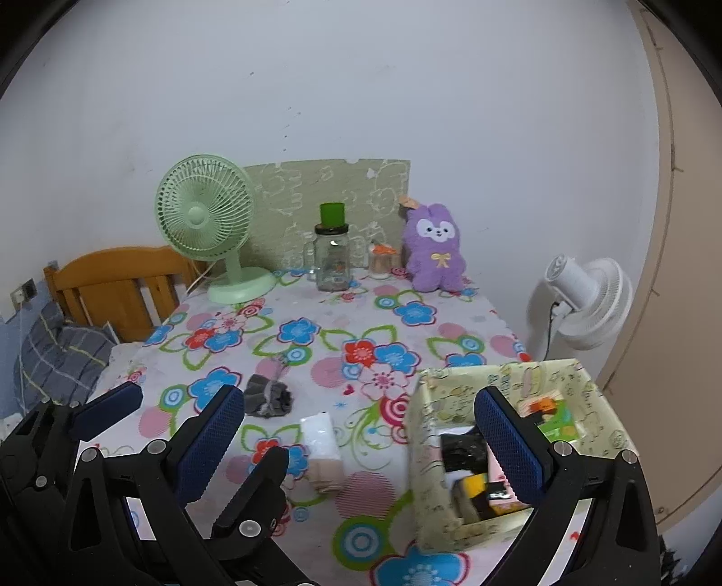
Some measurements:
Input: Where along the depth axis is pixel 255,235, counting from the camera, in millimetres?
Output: The depth is 683 mm.
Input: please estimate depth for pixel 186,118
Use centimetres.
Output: It's roughly 49.8 cm from the lens.
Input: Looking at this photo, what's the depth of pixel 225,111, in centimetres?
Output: Close to 50.7 cm.
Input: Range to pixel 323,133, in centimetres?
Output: Pixel 323,133 sits about 56.2 cm away.
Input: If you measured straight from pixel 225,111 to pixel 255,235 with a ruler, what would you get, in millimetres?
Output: Somewhere around 356 mm.
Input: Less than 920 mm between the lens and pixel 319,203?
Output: Yes
